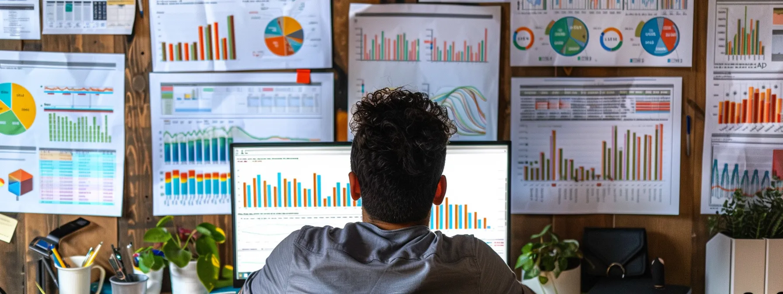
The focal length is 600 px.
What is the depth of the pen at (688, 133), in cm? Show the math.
Edge pixels: (688, 115), (688, 155)
Actual size across the view ~ 12.0 cm
Size in pixels = 155 - 115 = 40 px
Depth = focal length * actual size / size in pixels = 600 * 12.0 / 40 = 180.0 cm
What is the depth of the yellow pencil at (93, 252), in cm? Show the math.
Edge pixels: (100, 242), (85, 267)
Actual size across the view ~ 8.0 cm
Size in pixels = sqrt((100 - 85)**2 + (267 - 242)**2) = 29 px
Depth = focal length * actual size / size in pixels = 600 * 8.0 / 29 = 165.5 cm
